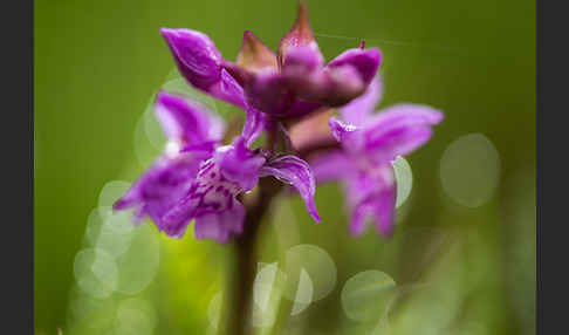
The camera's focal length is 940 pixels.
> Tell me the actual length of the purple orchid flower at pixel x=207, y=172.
About 2.0 centimetres
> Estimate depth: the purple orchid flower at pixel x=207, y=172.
About 9.2 centimetres
